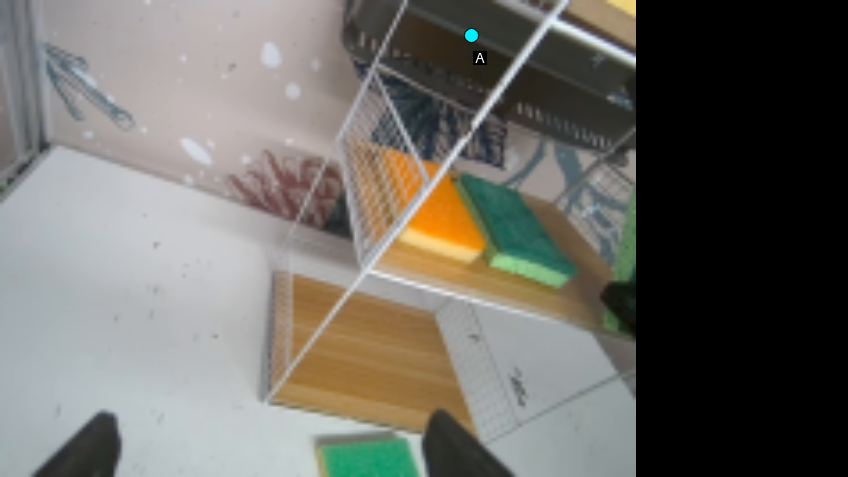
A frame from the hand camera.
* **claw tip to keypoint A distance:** 390 millimetres.
